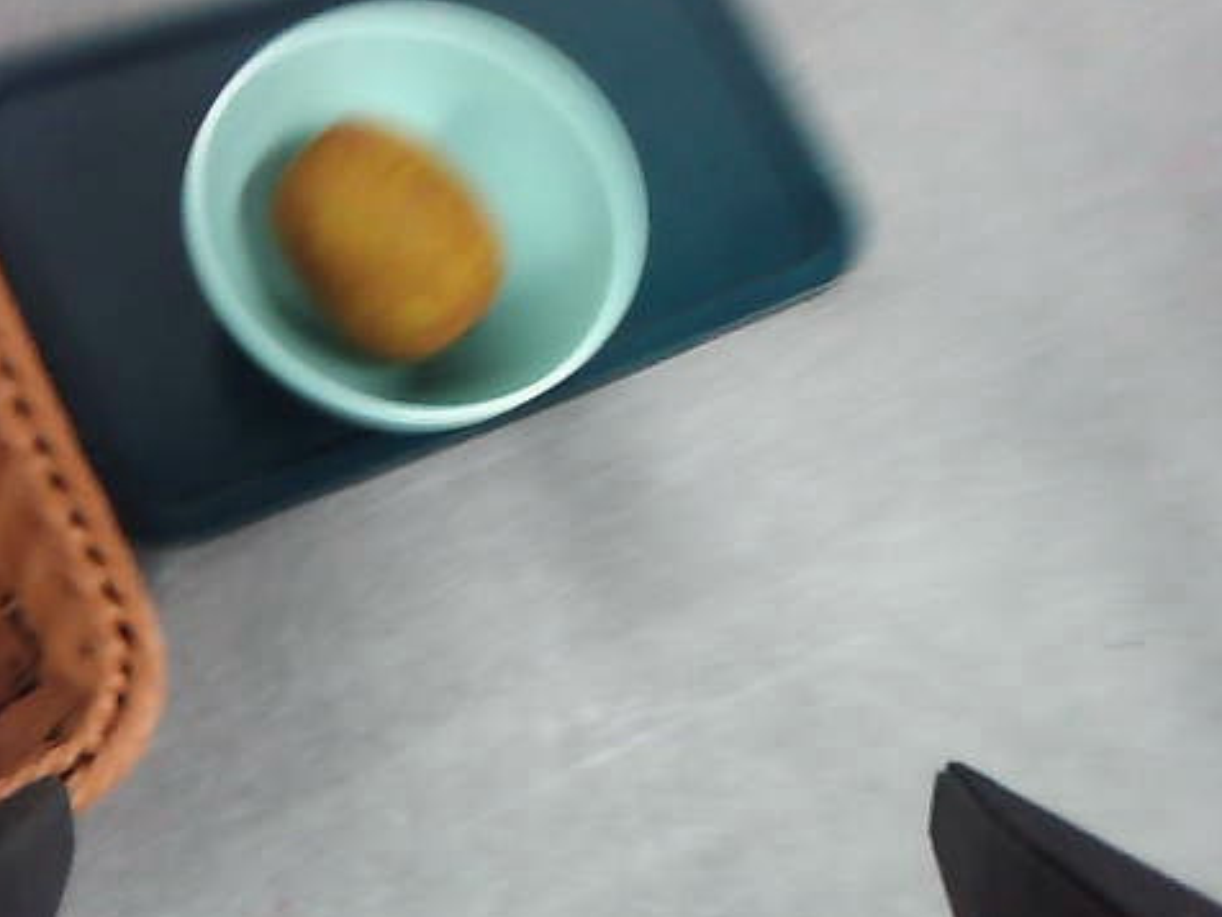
Q: Ignore everything else; how wide is the mint-green bowl?
A: Something like 12.4 cm.
